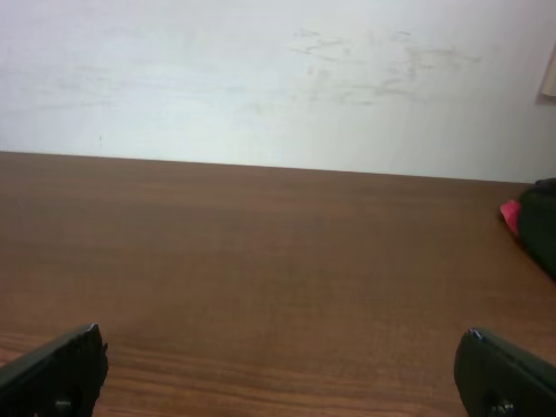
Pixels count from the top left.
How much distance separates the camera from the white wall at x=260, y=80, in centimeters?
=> 56.3 cm
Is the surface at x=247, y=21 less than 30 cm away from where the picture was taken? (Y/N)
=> N
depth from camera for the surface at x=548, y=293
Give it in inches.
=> 14.8 in
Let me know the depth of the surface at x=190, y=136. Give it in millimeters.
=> 616 mm
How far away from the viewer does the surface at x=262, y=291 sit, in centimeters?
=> 36.6 cm
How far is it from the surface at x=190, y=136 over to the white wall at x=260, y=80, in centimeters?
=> 14.7 cm
